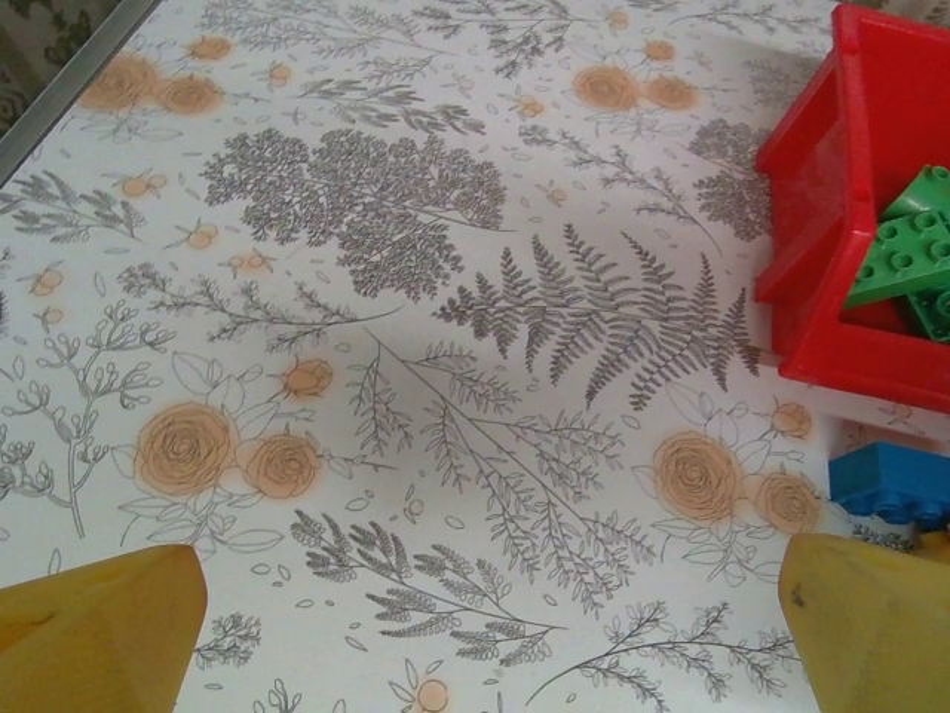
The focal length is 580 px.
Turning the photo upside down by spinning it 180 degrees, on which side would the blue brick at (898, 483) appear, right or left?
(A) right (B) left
(B) left
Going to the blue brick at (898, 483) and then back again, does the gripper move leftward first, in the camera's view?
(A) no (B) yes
(A) no
